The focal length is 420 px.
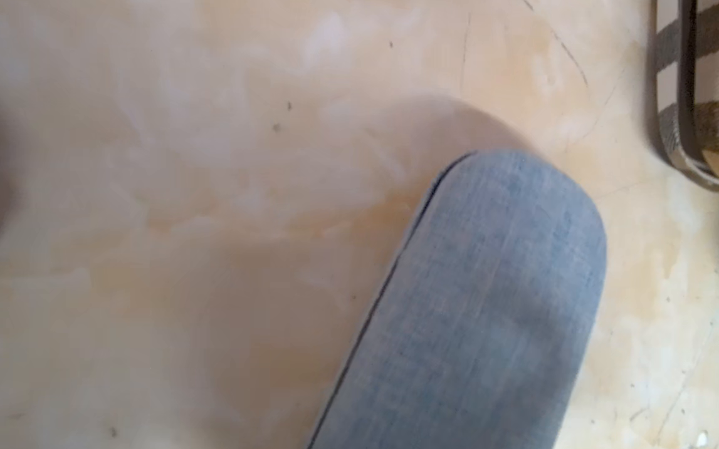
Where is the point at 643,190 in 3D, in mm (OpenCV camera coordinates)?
(115, -13, 151)

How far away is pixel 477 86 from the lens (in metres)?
0.146

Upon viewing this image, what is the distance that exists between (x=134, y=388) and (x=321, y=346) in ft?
0.156

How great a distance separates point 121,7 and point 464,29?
100 millimetres

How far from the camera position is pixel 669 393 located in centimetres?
14.5

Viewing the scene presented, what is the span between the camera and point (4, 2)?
13.2 cm

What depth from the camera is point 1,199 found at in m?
0.128

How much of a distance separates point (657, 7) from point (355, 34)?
12.4 centimetres

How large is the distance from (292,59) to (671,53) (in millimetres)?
138

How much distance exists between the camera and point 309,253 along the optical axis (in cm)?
13.5

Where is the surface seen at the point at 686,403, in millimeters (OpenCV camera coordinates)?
(133, 69, 146)

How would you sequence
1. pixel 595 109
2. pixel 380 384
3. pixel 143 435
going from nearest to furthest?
1. pixel 380 384
2. pixel 143 435
3. pixel 595 109

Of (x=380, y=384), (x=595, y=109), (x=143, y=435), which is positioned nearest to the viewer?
(x=380, y=384)

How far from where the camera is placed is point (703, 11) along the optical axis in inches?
5.05

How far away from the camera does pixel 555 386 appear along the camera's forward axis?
0.349 ft

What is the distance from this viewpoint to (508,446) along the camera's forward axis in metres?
0.103

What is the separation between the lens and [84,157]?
0.429 feet

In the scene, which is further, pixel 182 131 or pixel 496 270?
pixel 182 131

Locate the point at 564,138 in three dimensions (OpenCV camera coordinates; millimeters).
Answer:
(78, -31, 148)

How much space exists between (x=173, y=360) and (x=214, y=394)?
0.014 metres

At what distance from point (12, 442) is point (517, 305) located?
0.128 metres

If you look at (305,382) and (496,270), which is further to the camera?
(305,382)

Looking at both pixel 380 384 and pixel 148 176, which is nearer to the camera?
pixel 380 384
